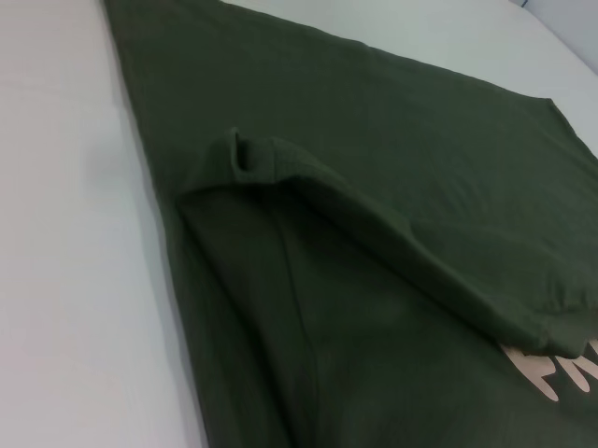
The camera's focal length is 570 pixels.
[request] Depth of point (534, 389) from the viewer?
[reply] 11 inches
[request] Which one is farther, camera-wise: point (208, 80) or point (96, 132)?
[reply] point (208, 80)
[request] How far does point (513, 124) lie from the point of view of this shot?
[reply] 21 inches
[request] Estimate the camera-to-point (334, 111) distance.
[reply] 16 inches
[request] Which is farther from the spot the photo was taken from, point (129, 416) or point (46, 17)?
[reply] point (46, 17)
